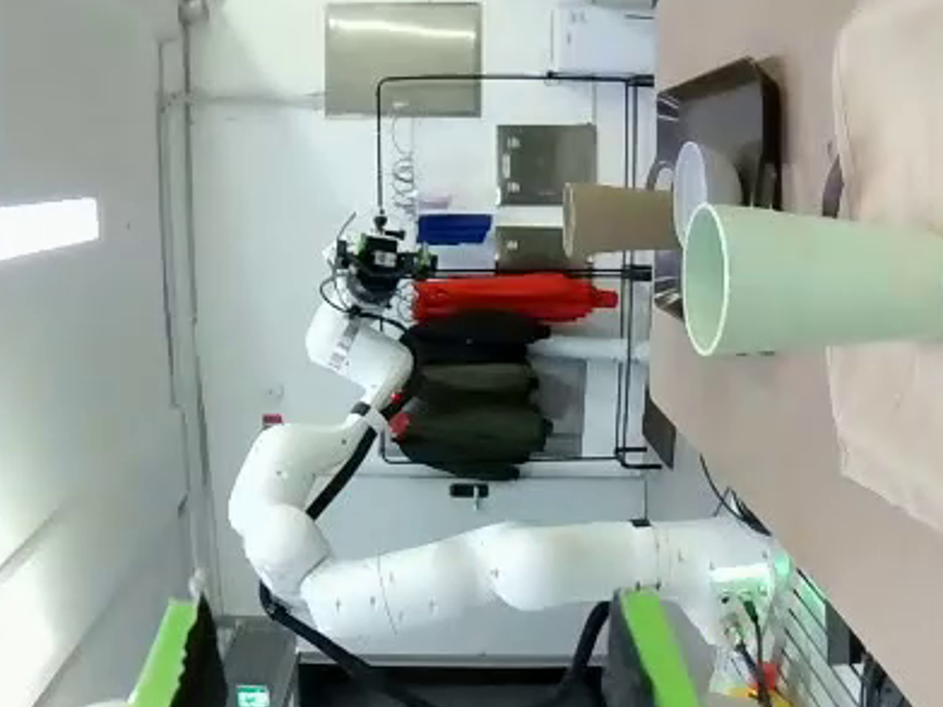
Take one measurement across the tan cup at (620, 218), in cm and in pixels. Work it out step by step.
Real span ≈ 7.1 cm
Edges: (620, 188), (620, 251)
Span in the image = 251 - 188 = 63 px
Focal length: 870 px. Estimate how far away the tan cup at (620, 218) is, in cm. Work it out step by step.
Depth = focal length * real span / span in the image = 870 * 7.1 / 63 = 98.0 cm
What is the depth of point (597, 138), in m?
4.394
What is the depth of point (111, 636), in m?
3.696
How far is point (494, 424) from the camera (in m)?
4.376
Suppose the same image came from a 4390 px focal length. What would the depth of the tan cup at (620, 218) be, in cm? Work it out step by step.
Depth = focal length * real span / span in the image = 4390 * 7.1 / 63 = 494.7 cm
